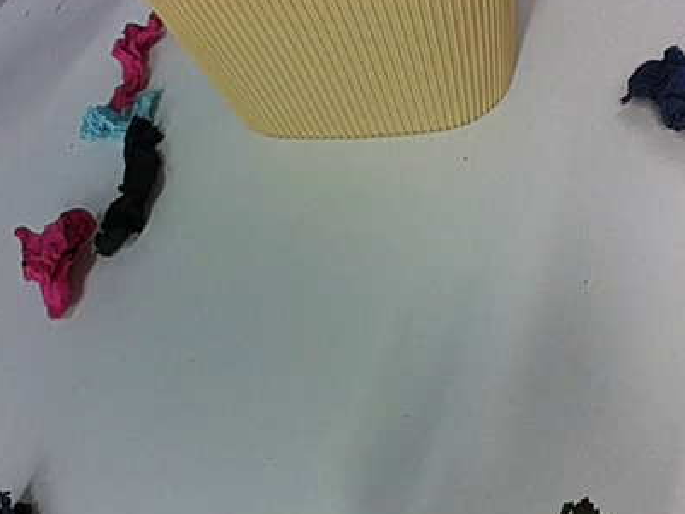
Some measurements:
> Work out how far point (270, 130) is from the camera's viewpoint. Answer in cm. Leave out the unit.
37.5
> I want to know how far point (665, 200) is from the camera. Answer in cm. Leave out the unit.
28.8
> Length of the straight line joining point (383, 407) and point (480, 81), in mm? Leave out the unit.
186
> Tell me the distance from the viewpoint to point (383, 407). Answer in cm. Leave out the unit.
28.0
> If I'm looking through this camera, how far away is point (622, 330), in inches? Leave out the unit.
10.4
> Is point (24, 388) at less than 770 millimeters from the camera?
yes
